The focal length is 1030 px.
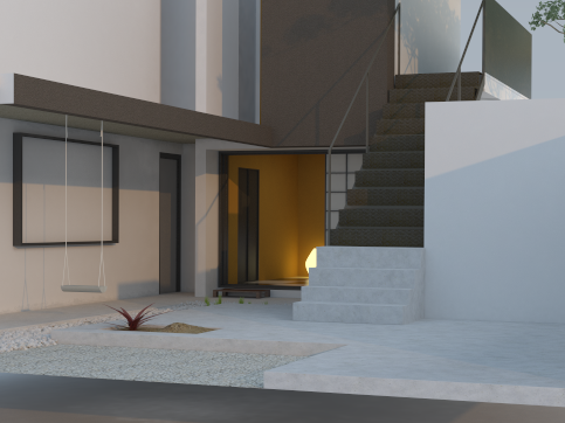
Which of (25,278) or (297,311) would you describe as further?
(25,278)

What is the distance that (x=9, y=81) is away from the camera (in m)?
9.08

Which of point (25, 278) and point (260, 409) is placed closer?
point (260, 409)

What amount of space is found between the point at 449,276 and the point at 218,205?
507 centimetres

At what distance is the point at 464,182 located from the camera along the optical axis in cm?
1046

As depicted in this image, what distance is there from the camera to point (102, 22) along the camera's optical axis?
44.9 feet

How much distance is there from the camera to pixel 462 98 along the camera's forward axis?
12668 mm

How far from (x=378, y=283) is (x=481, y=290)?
3.46ft

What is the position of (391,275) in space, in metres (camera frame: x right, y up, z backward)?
(1.10, -0.65, -10.40)

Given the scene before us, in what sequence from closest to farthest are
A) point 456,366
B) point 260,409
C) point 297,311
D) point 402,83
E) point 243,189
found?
1. point 456,366
2. point 260,409
3. point 297,311
4. point 402,83
5. point 243,189

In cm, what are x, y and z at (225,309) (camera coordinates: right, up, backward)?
(-64, -111, -1180)

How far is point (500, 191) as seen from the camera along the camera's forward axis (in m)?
10.3

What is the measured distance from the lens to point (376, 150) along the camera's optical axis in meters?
12.4

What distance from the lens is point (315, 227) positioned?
17.2 metres

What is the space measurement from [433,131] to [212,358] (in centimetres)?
363

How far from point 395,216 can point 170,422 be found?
139 inches

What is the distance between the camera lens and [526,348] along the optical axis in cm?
801

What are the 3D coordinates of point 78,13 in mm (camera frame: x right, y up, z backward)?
(-2490, 2449, -13242)

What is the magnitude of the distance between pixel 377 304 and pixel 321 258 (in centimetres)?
102

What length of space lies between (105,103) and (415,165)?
365cm

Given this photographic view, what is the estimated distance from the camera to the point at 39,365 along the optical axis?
8.13m

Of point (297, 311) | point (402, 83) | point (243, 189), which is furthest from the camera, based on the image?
point (243, 189)

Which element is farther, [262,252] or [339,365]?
[262,252]
